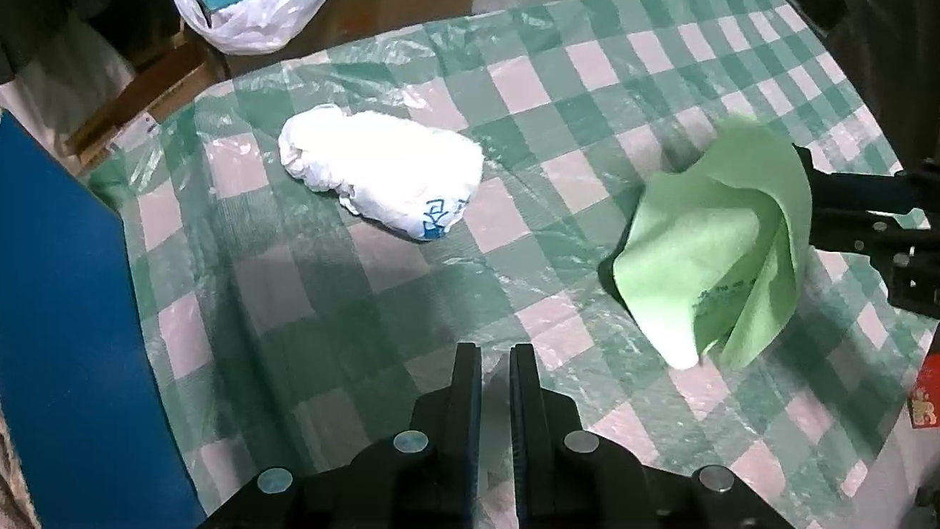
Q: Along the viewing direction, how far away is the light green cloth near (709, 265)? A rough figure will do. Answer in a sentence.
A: The light green cloth near (709, 265) lies at roughly 19cm from the camera.
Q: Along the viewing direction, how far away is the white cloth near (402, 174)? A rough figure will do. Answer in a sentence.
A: The range from the camera to the white cloth near (402, 174) is 18cm.
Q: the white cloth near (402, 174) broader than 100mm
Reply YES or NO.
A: NO
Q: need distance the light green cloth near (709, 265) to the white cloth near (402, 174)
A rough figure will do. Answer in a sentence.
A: The segment joining the light green cloth near (709, 265) and the white cloth near (402, 174) has a length of 15cm.
